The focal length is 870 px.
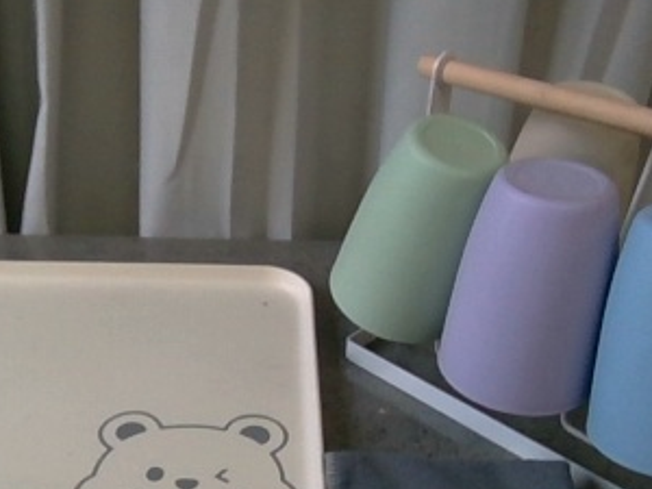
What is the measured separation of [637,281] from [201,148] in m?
0.359

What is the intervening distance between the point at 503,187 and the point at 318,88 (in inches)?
10.89

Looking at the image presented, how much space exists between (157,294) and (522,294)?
0.292 metres

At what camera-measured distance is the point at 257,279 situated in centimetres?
62.1

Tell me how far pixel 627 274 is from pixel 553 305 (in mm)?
33

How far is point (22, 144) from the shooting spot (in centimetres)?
66.6

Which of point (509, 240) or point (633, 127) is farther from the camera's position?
point (633, 127)

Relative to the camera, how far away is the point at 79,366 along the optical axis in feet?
1.712

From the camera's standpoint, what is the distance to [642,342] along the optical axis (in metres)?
0.376

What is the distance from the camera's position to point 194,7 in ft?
1.914

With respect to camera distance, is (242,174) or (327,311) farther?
(242,174)

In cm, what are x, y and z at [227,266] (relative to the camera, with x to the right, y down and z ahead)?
(-7.2, 1.6, 62.5)

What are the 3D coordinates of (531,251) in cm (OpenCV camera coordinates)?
(8.8, 0.4, 39.2)

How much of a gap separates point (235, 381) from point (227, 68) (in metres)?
0.224

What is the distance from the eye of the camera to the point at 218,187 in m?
0.660

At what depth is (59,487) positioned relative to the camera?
0.421 m

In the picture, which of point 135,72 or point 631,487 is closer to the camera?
point 631,487

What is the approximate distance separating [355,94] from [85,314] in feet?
0.846

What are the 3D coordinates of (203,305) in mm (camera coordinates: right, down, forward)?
(-85, 42, 595)

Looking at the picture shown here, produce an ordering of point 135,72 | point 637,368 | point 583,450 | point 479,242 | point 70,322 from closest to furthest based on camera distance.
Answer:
point 637,368
point 479,242
point 583,450
point 70,322
point 135,72

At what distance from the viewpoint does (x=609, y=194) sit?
39.5cm

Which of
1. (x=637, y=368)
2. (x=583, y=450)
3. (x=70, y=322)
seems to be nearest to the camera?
(x=637, y=368)

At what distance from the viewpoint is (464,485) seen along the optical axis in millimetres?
425
